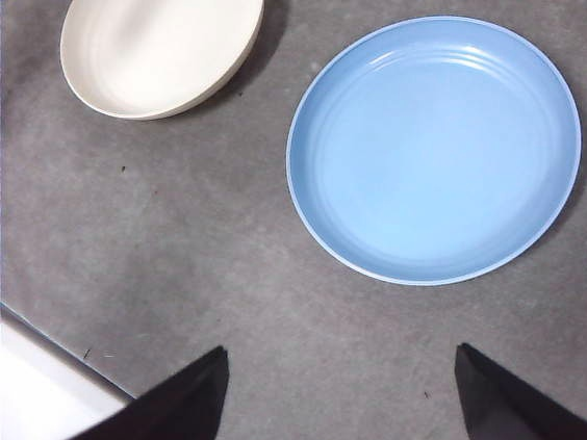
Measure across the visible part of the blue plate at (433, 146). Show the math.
Real size ≈ 19.9 cm
Opposite edges: (287, 150), (580, 150)
Apparent size = 580 - 287 = 293 px
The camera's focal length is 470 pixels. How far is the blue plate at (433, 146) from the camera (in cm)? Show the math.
Distance from the camera = focal length × real size / apparent size = 470 × 19.9 / 293 = 31.9 cm
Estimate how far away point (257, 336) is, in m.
0.345
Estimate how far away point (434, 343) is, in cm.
31.6
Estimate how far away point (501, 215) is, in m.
0.321
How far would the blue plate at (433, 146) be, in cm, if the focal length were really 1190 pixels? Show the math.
Distance from the camera = focal length × real size / apparent size = 1190 × 19.9 / 293 = 80.8 cm
